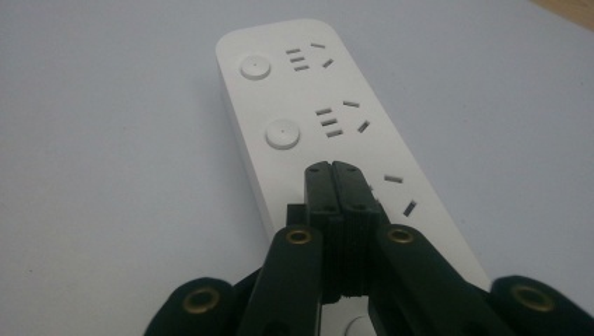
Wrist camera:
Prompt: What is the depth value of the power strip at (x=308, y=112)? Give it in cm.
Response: 14 cm

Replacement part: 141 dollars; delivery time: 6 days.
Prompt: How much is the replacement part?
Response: The replacement part costs 141 dollars.

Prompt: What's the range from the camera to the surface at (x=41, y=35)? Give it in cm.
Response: 19 cm

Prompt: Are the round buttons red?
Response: No, they're white.

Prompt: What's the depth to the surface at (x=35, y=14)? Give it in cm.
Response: 20 cm

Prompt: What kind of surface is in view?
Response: A plain, pale grey surface.

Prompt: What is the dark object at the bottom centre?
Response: It is a black gripper with its jaws closed together.

